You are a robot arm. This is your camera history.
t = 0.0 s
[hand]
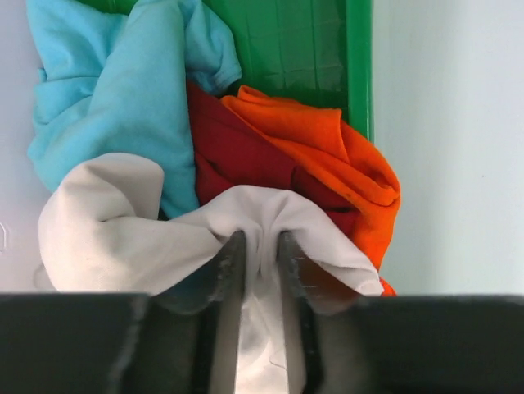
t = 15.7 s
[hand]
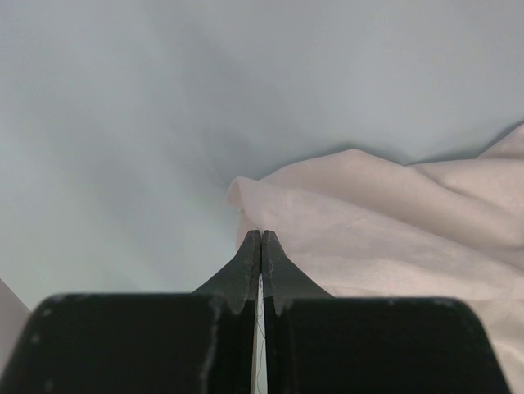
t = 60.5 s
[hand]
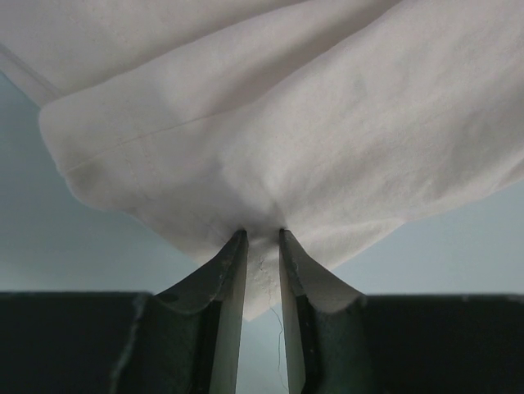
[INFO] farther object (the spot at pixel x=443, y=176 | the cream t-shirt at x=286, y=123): the spot at pixel x=443, y=176
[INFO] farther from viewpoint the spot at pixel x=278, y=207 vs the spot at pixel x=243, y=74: the spot at pixel x=278, y=207
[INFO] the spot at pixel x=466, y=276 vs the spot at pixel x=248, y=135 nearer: the spot at pixel x=248, y=135
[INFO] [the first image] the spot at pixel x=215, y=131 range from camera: 198 mm
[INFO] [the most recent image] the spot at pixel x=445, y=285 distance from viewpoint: 213 mm
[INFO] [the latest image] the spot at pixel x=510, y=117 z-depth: 135 mm
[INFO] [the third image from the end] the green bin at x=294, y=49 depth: 226 mm
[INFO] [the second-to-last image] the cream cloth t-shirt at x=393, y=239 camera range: 229 mm
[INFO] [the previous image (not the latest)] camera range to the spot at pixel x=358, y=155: 218 mm
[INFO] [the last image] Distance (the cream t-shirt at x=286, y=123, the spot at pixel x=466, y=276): 176 mm
